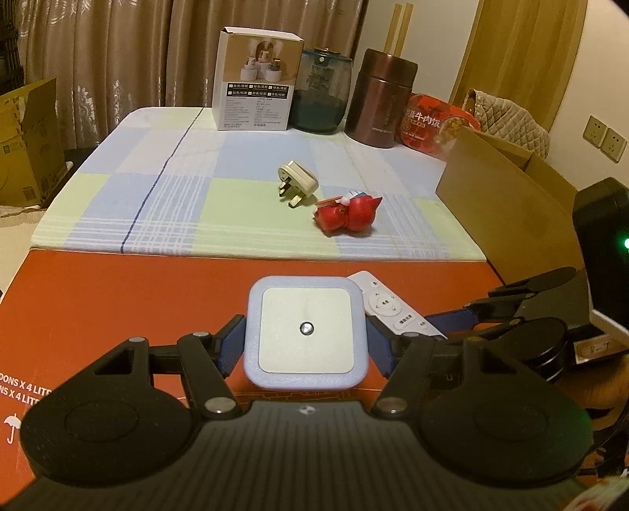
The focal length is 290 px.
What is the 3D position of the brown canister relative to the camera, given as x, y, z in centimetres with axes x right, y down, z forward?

[14.8, -27.7, 49.9]

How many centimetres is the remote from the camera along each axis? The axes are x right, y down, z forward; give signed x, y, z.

[7.0, 4.7, 24.3]

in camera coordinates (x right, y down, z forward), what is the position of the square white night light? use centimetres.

[0.0, 4.1, 14.2]

